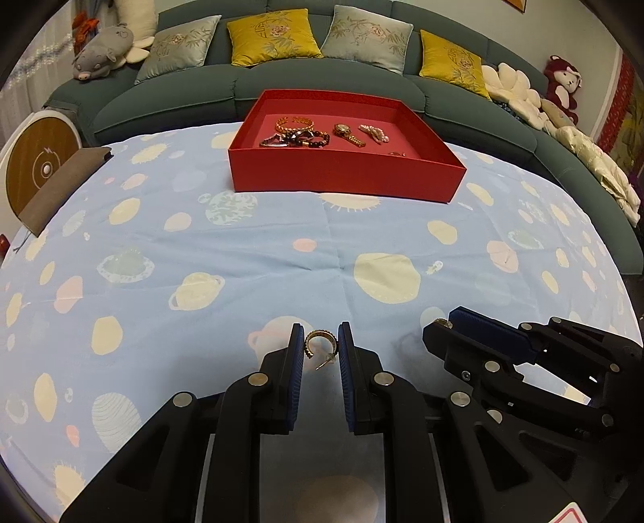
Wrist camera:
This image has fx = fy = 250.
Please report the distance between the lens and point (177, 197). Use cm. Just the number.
22.7

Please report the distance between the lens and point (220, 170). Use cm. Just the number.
25.7

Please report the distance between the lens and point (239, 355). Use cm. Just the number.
14.5

